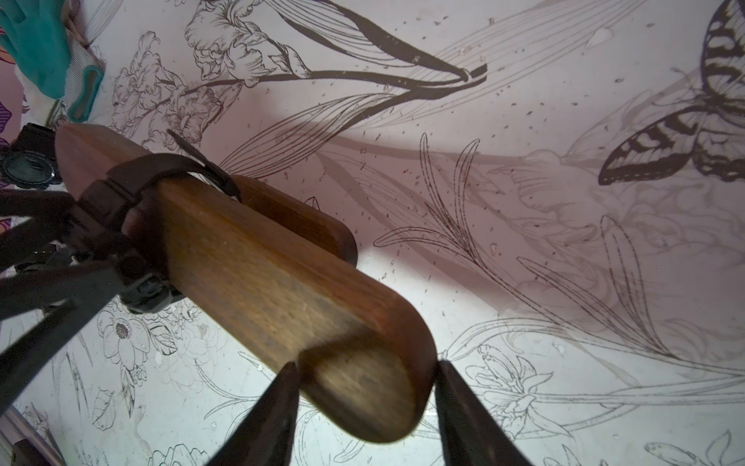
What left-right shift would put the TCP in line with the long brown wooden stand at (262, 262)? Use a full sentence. The sideways correction needed to align the end effector with the long brown wooden stand at (262, 262) is 1.5in left.
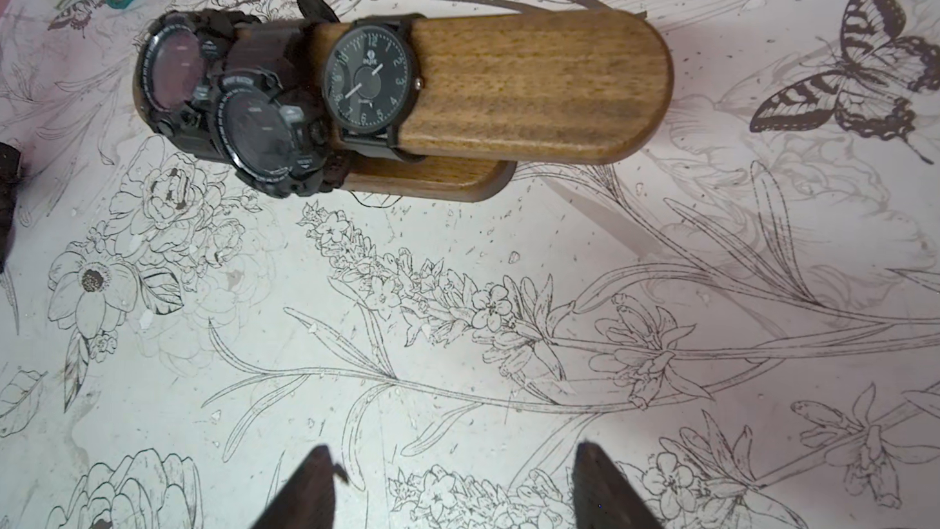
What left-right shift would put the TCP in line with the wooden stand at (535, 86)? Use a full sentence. The sideways correction needed to align the end effector with the wooden stand at (535, 86) is 1.1in right.
